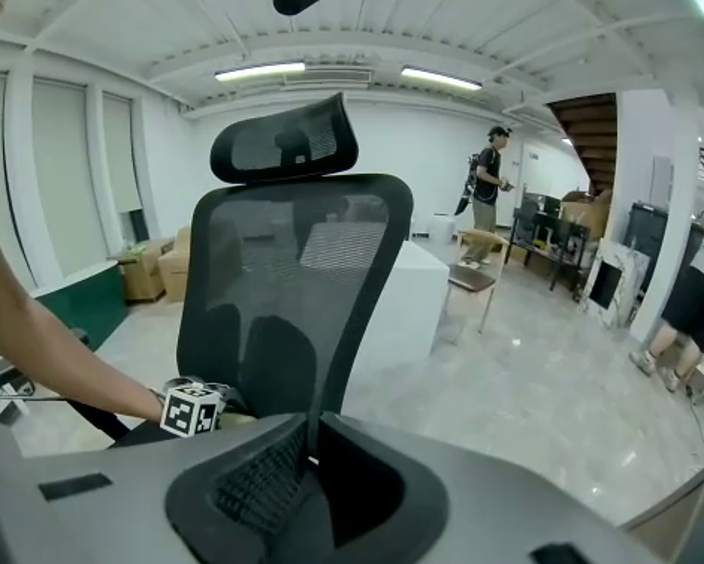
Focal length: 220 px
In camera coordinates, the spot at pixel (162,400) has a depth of 25.4 cm.
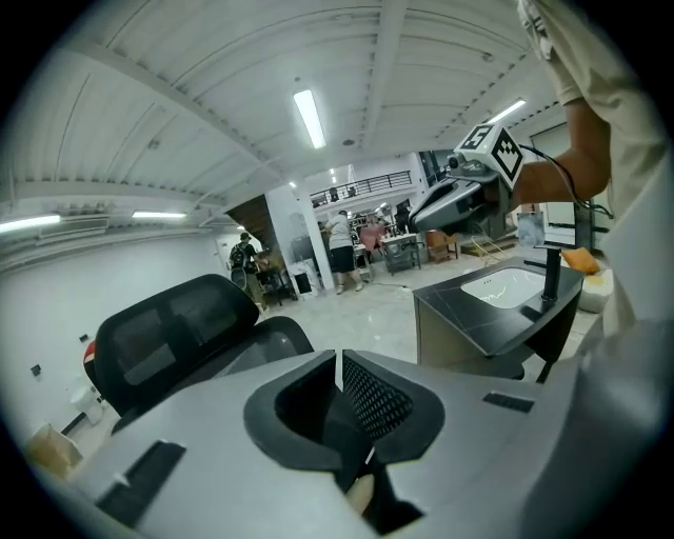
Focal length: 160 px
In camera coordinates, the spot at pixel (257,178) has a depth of 299.1 cm.
